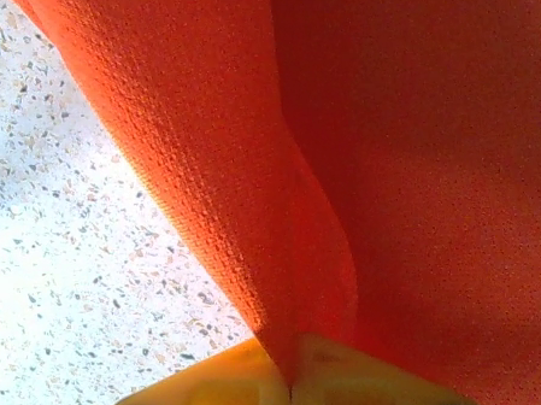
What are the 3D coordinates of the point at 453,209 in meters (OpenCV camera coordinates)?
(0.049, 0.002, 0.125)

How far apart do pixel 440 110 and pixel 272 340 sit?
0.073 m

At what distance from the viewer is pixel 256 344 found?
0.085m

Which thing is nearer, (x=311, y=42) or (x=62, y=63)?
(x=311, y=42)

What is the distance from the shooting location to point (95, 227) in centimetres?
17.3

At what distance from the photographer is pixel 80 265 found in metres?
0.181

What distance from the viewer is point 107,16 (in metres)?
0.073

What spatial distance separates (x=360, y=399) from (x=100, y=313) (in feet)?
0.460

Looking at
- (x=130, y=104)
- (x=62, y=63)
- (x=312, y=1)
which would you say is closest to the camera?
(x=130, y=104)

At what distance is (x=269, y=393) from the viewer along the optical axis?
6.9 centimetres

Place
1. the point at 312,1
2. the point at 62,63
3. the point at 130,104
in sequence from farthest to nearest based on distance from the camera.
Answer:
the point at 62,63
the point at 312,1
the point at 130,104

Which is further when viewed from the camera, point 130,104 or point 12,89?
point 12,89

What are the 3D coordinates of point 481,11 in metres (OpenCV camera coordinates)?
(0.050, -0.045, 0.107)

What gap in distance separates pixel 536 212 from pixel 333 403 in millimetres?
81

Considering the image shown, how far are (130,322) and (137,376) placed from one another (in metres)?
0.026

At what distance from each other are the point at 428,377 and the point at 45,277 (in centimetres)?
14.5

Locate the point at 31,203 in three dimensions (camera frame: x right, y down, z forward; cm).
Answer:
(-8.8, 0.0, 17.7)

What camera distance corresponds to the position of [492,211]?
12.2 cm

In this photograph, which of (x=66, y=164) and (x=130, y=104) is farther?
(x=66, y=164)

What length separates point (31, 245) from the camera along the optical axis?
7.24 inches

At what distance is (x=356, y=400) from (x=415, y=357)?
7.6 centimetres

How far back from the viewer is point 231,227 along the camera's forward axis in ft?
0.261

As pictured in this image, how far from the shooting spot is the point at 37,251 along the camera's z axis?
0.184 metres
